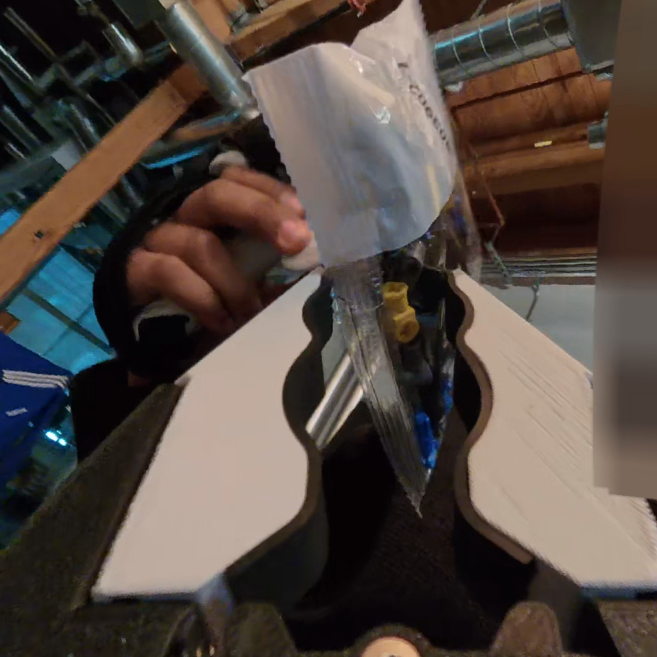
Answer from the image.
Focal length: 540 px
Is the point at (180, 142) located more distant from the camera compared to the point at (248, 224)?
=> Yes
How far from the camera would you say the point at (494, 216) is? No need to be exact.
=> 354 centimeters or so.
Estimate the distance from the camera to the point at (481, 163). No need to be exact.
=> Maybe 300 centimeters.
